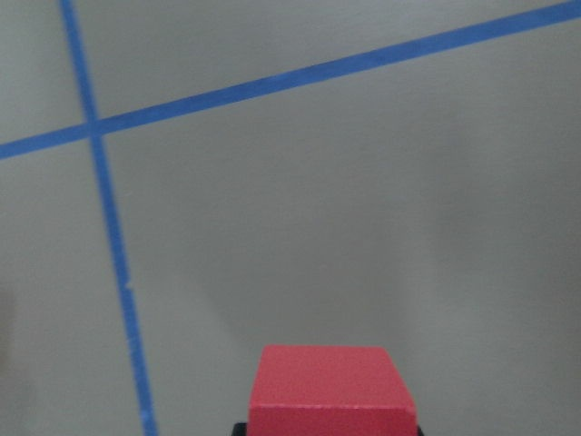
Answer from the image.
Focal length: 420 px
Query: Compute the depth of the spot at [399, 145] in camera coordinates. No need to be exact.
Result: 10in
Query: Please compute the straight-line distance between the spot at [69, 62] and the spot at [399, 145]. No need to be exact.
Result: 9in
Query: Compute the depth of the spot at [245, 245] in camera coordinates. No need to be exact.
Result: 10in
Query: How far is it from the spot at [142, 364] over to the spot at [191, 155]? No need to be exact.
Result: 5in
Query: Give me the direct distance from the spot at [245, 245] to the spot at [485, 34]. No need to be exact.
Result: 7in
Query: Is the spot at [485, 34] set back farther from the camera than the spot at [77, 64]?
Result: no
